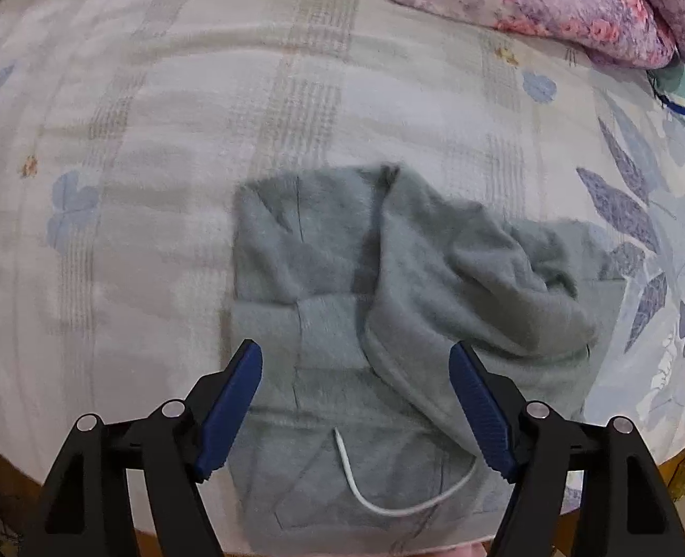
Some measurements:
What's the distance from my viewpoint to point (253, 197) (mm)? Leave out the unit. 278
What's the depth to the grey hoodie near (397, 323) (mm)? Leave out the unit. 290
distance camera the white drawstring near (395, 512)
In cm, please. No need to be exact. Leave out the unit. 29
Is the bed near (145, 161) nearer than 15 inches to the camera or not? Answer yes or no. Yes
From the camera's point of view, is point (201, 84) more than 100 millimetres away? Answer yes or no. Yes
